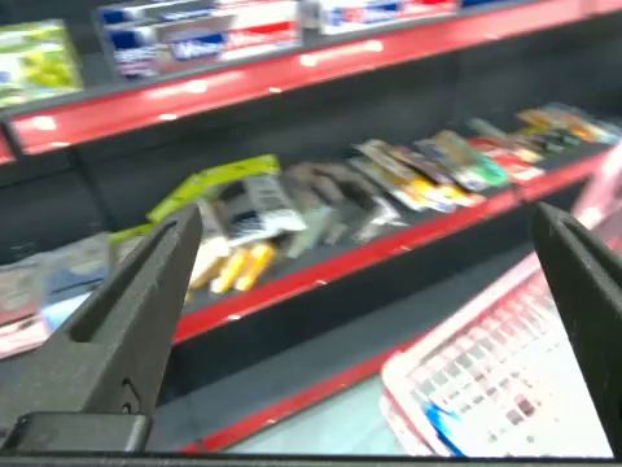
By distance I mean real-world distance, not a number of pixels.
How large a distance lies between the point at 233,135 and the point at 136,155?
0.207 meters

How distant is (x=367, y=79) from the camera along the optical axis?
3.296ft

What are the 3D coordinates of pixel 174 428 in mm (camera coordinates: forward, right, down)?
(1055, -337, 478)

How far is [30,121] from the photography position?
500 mm

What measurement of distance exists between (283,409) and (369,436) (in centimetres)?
23.9

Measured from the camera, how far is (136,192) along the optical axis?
3.147 feet

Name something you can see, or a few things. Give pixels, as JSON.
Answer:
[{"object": "cart", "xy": [500, 350]}]

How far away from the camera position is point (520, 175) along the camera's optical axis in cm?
101.8

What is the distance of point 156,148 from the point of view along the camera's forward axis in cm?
91.4

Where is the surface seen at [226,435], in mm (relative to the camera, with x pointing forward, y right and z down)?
(1062, -213, 499)

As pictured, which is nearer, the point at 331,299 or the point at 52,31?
the point at 52,31

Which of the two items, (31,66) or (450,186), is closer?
(31,66)

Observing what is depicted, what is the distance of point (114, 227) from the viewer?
3.199 ft

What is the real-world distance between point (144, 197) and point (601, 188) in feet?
2.867

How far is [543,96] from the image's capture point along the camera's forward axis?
50.53 inches

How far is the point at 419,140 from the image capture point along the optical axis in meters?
1.185

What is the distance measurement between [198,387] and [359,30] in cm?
92.8

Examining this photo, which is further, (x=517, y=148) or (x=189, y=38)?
(x=517, y=148)
